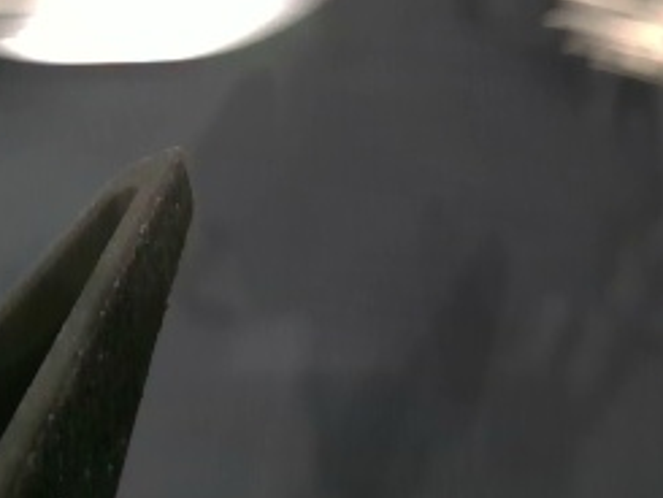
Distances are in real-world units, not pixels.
<question>Straight-line distance, the spot at (439, 152) to the spot at (453, 366)? Tell me briefly.</question>
<answer>0.067 m</answer>
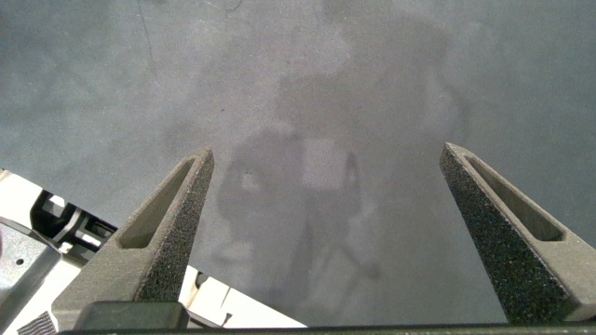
<question>Straight-line distance, the spot at (45, 148) to the spot at (491, 277)? Tell me briefly.</question>
<answer>0.325 m</answer>
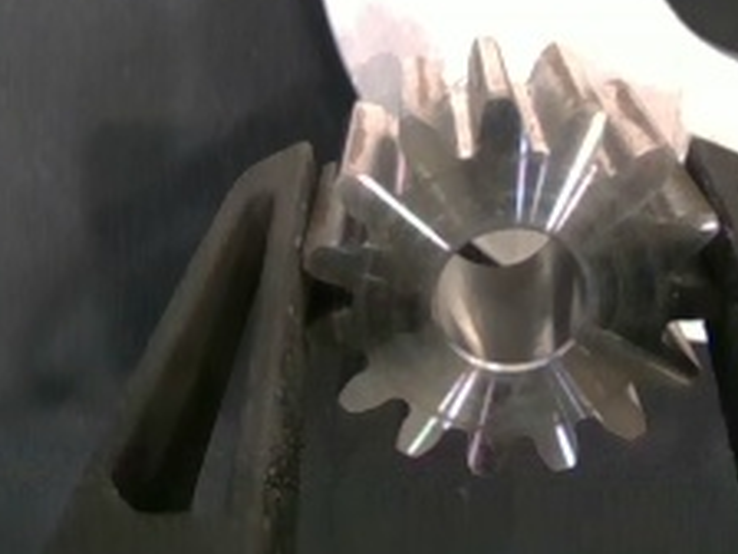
<question>Straight-line distance, the spot at (133, 542) to the spot at (420, 390)? Tell me briefly.</question>
<answer>0.042 m</answer>
